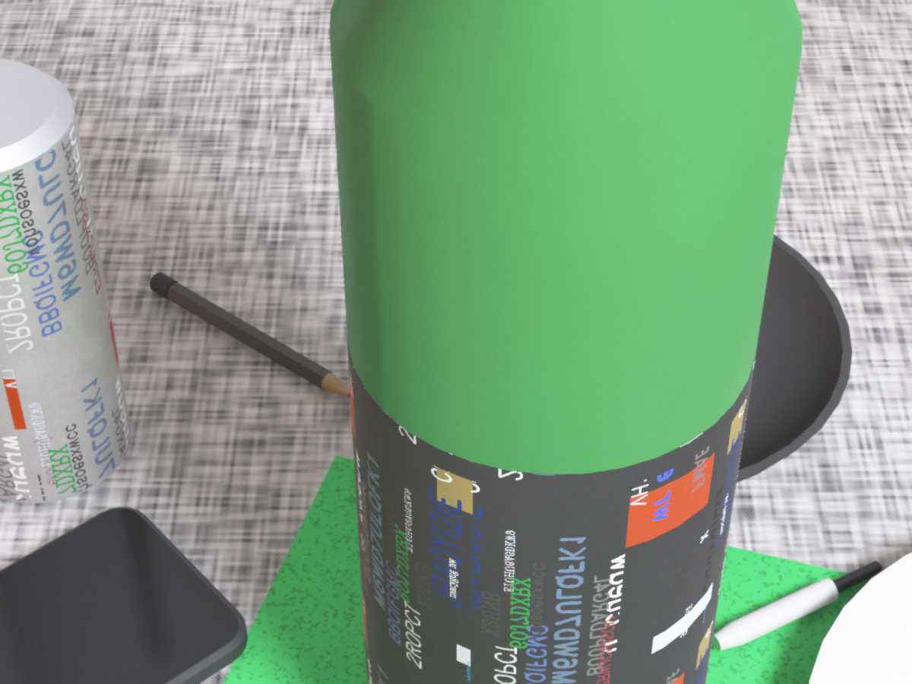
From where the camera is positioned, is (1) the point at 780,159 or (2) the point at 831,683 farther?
(2) the point at 831,683

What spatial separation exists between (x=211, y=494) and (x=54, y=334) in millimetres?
79

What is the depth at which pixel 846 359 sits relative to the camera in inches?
22.20

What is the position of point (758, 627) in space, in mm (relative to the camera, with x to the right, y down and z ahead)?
(86, 82, 518)

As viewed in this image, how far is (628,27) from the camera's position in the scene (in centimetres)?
30.2

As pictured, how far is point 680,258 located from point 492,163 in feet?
0.136

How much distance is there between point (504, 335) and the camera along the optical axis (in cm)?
33.6

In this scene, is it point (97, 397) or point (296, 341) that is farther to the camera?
point (296, 341)

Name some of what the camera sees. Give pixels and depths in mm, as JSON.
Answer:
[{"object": "pencil", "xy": [247, 334], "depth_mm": 609}]

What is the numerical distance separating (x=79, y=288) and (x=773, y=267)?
231 millimetres

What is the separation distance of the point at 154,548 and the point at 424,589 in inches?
6.35

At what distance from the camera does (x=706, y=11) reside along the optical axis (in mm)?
307

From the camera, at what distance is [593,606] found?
1.277 feet

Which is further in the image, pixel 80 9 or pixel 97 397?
pixel 80 9

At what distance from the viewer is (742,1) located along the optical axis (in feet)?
1.026

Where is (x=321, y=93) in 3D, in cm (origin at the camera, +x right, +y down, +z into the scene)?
(-5.4, -9.9, 72.2)

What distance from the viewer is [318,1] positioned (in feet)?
2.527

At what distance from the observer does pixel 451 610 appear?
397 mm
